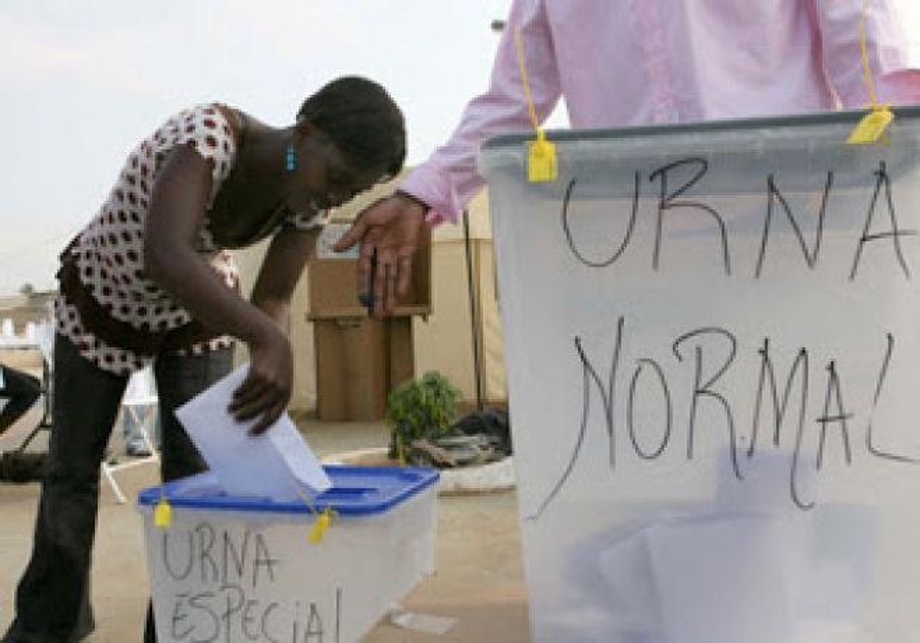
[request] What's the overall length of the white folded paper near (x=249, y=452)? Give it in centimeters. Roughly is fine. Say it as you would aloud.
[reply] twenty-five centimetres
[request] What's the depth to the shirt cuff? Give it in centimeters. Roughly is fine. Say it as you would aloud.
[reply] two hundred thirty-five centimetres
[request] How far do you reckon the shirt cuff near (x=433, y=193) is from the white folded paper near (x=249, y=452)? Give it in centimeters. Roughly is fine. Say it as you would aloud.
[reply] fifty centimetres
